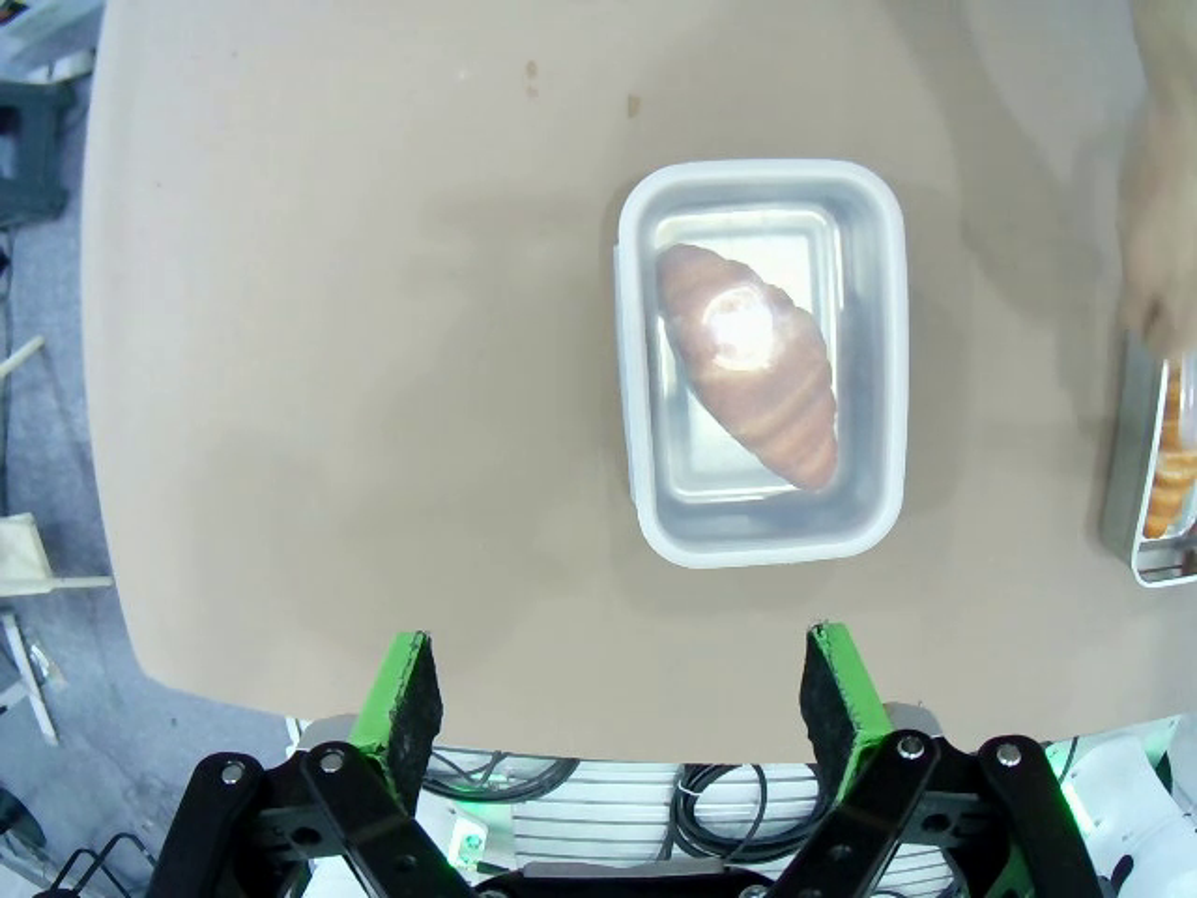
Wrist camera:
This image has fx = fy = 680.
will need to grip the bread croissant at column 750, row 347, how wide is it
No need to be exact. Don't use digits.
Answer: seven centimetres
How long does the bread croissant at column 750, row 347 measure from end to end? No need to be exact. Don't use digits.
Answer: fourteen centimetres
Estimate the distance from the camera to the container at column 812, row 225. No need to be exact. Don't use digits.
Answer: thirty-three centimetres
